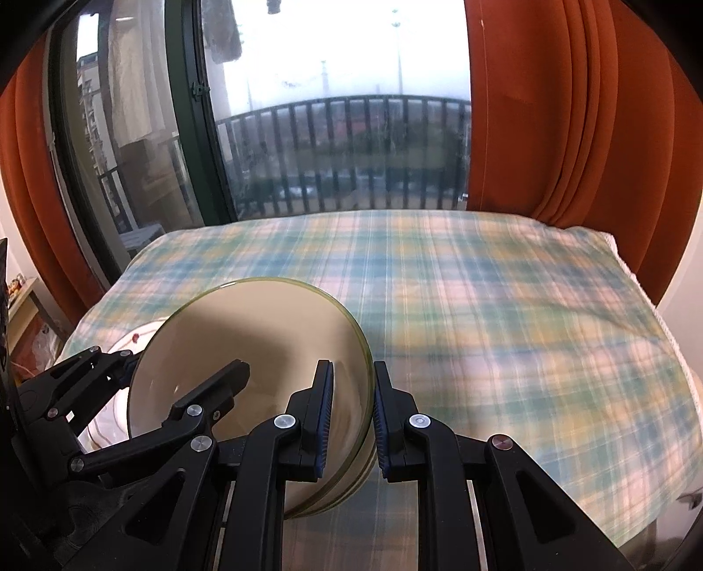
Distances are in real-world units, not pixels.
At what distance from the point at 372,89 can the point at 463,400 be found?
647 mm

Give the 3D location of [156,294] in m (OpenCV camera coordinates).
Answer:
(-0.348, -0.012, 0.397)

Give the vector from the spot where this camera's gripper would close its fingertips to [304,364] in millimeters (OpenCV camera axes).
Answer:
(-26, 0, 19)

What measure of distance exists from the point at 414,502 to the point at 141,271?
0.635m

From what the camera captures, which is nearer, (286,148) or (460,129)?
(460,129)

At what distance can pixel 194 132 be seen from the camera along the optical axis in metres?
0.522

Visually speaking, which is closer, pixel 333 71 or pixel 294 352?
pixel 294 352

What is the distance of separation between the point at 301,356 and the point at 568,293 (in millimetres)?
406

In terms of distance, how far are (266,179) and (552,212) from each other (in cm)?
72.6

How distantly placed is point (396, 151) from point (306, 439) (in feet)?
2.234

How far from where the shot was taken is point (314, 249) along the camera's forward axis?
45.2cm

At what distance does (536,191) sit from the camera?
429mm

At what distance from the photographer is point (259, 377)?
155 mm

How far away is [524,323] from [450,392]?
146mm

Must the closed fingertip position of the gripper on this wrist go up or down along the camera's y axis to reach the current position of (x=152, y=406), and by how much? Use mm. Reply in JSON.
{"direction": "down", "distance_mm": 20}

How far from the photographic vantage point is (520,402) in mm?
218

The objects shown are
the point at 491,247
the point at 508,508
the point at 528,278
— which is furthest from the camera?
the point at 491,247

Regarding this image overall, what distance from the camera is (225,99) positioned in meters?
0.518

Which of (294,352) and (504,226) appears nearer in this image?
(294,352)

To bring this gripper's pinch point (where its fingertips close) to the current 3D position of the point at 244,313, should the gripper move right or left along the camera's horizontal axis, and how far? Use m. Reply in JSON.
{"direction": "left", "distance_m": 0.062}

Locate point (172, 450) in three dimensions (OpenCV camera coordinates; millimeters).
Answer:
(-67, 57, 74)

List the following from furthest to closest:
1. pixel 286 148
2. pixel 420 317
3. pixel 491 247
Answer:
1. pixel 286 148
2. pixel 491 247
3. pixel 420 317

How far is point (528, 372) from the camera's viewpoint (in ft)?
0.790

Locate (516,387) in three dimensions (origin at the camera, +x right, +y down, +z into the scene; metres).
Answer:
(0.172, 0.090, 0.232)

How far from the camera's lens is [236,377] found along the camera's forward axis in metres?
0.131

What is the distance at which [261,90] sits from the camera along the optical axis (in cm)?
50.4

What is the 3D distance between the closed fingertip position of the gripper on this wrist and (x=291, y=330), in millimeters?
42
